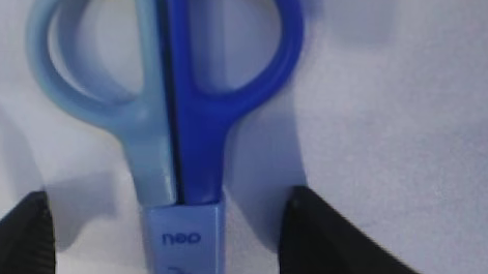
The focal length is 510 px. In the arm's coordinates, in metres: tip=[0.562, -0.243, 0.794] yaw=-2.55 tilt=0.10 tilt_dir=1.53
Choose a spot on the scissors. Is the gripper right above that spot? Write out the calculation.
Scissors: at (171, 130)
Where the gripper would land: (164, 204)
Offset right in the image ≈ 0.001 m
Offset up in the image ≈ 0.022 m
Image right, in the arm's axes = (cos(yaw), sin(yaw)) = (cos(-2.55), sin(-2.55)) = (-0.830, -0.558)
Image up, in the arm's axes = (-sin(yaw), cos(yaw)) = (0.558, -0.830)
Move = offset right × image right + offset up × image up = 0.001 × (-0.830, -0.558) + 0.022 × (0.558, -0.830) = (0.011, -0.019) m
New position = tip + move = (0.562, -0.243) + (0.011, -0.019) = (0.573, -0.262) m
Distance to move = √(0.011² + (-0.019)²) = 0.022 m
Lined up (within 0.02 m)? 0.022 ≥ 0.02, so no
